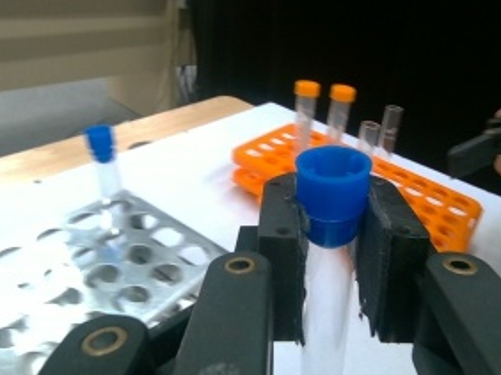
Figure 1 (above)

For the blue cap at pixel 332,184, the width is 2 centimetres.
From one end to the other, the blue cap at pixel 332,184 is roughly 3 centimetres.
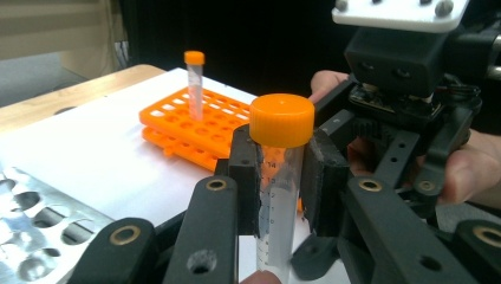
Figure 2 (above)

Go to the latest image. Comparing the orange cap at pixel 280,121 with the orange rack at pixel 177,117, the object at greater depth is the orange rack.
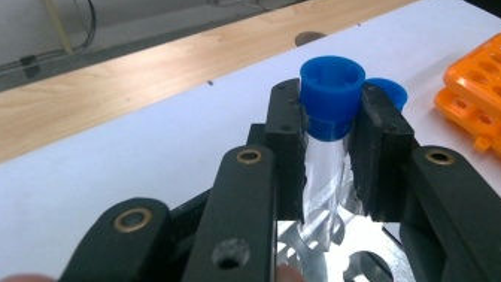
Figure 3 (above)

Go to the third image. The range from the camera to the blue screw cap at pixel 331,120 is 9 centimetres.
